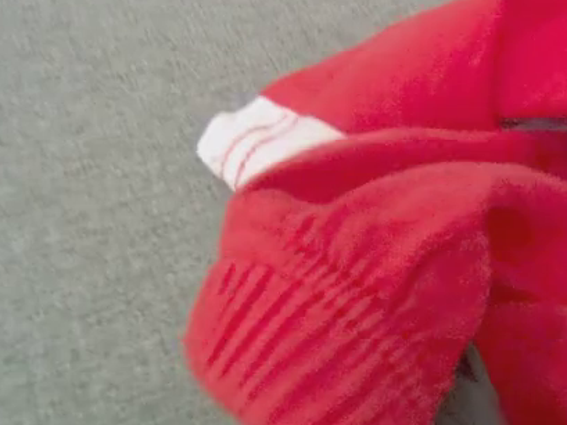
Could you estimate how far the point at (4, 267) is from the camera?
A. 6.2 inches
B. 4.0 inches
C. 15.1 inches
D. 9.7 inches
A.
In the actual world, the point at (88, 105) is how far from the point at (182, 107)?
A. 0.9 inches
B. 0.2 inches
C. 2.0 inches
D. 0.4 inches
A.
How far is the point at (89, 302) located from the point at (173, 327)?
A. 0.7 inches
B. 0.2 inches
C. 0.3 inches
D. 1.6 inches
A.
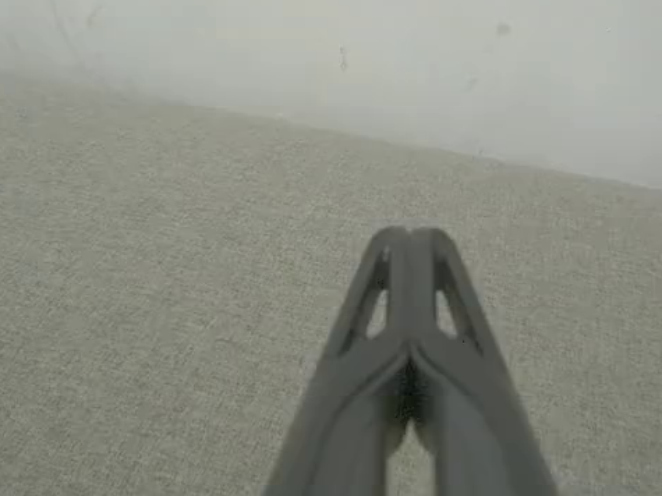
Could you estimate how far the point at (622, 353) is from the camera?
A. 5.9 inches
B. 22.2 inches
C. 11.4 inches
C.
In the actual world, the point at (324, 308) is how far from the point at (144, 428)?
A. 5.8 inches
B. 1.2 inches
C. 3.4 inches
D. 2.0 inches
C.
How far is the point at (496, 218) located from the point at (622, 353)?
A. 4.3 inches
B. 7.0 inches
A.
